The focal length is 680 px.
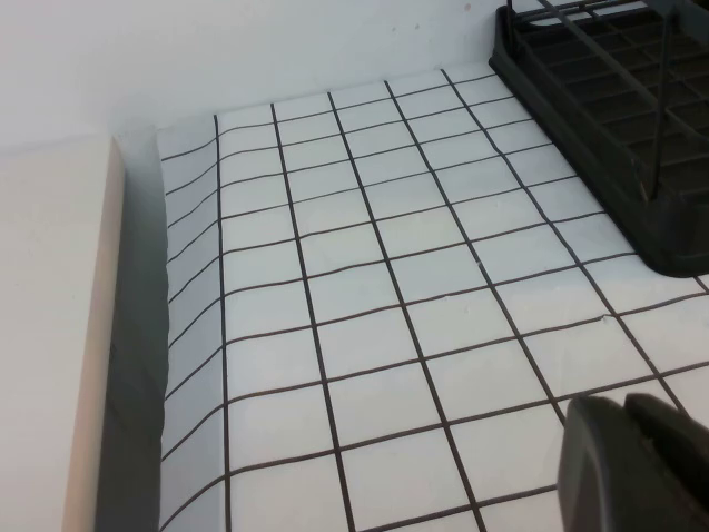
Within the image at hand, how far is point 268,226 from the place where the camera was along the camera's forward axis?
0.488 metres

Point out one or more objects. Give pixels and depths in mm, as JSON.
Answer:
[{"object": "beige block", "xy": [49, 333], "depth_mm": 430}, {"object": "rack", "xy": [621, 121], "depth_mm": 503}, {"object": "grid-cloth table", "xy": [366, 301], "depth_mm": 415}]

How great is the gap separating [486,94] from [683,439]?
0.537m

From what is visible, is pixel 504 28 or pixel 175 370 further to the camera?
pixel 504 28

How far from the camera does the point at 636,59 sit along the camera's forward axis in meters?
0.565

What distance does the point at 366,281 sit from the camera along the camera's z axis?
430 millimetres

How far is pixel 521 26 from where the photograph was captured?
1.989 feet

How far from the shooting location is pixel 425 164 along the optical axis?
0.524 meters

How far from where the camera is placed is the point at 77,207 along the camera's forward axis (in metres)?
0.540

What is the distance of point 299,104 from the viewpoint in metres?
0.628

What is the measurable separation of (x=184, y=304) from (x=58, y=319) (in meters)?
0.081

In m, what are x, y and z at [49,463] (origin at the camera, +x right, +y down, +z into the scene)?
(-0.157, 0.102, 0.352)

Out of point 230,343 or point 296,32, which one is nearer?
point 230,343

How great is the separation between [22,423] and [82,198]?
8.93 inches

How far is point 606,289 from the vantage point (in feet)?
1.304

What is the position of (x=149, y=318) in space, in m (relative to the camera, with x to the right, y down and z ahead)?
(-0.195, 0.050, 0.648)

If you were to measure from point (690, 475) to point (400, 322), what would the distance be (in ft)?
1.014
